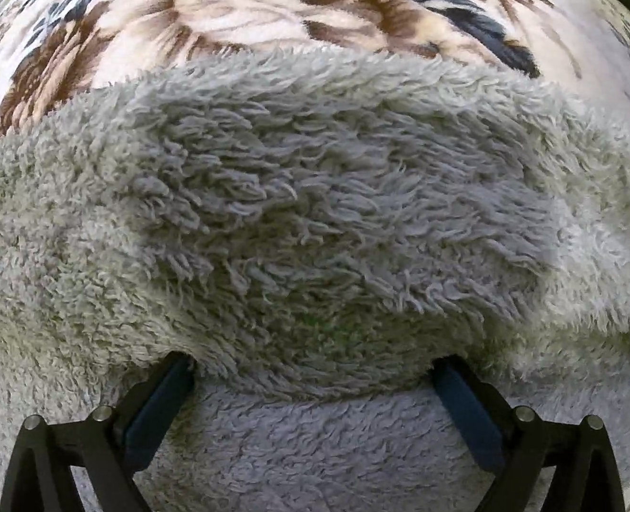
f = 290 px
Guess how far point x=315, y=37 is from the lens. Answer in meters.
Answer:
I'd estimate 0.085 m.
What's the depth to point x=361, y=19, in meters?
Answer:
Approximately 0.084 m.
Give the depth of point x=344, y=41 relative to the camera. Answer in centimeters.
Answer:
Maybe 8.5 cm.
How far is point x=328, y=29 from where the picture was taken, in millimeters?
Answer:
Close to 85 mm.
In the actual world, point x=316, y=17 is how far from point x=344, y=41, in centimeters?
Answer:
The distance is about 1.8 cm.
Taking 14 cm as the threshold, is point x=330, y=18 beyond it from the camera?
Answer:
No
